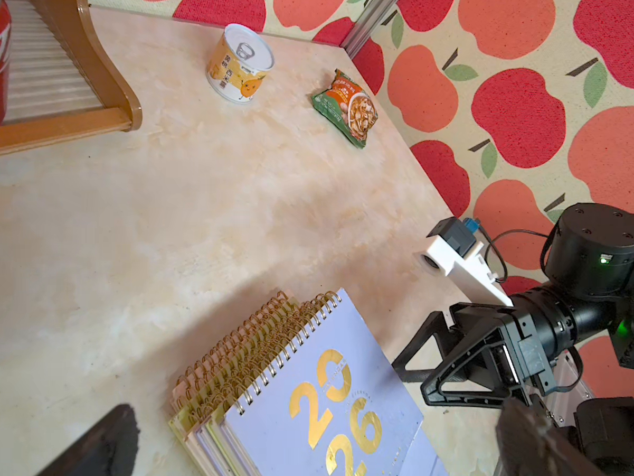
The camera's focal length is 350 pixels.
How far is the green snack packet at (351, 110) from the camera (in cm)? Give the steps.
Actual size ≈ 10.3 cm
Edges: (328, 89), (370, 128)
Size in the image = √((370 − 328)² + (128 − 89)²) = 57 px
Distance from the camera = focal length × actual size / size in the image = 350 × 10.3 / 57 = 63.2 cm
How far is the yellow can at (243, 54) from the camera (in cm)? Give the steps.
Actual size ≈ 9.2 cm
Edges: (219, 93), (257, 34)
Size in the image = √((257 − 219)² + (93 − 34)²) = 70 px
Distance from the camera = focal length × actual size / size in the image = 350 × 9.2 / 70 = 46.0 cm
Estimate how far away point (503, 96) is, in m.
0.69
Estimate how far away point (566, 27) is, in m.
0.61
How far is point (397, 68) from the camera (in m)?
0.82
